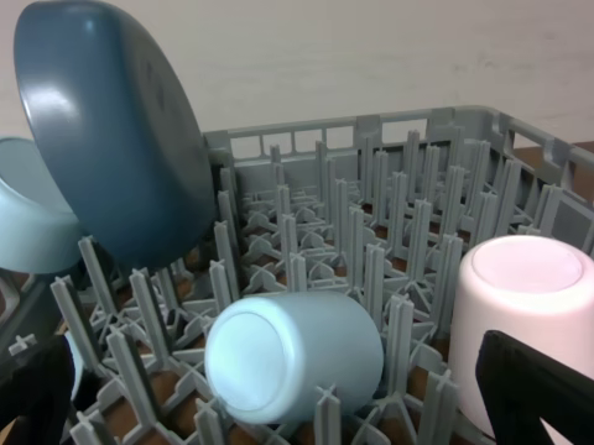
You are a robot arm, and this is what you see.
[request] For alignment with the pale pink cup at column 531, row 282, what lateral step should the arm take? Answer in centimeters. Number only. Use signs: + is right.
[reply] +11.4
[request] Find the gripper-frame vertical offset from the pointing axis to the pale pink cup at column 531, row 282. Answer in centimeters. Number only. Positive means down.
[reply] +2.7
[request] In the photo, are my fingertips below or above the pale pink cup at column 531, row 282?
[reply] below
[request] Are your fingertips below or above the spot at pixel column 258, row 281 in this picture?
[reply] below
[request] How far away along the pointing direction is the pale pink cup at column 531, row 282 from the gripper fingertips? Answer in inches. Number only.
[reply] 3.1
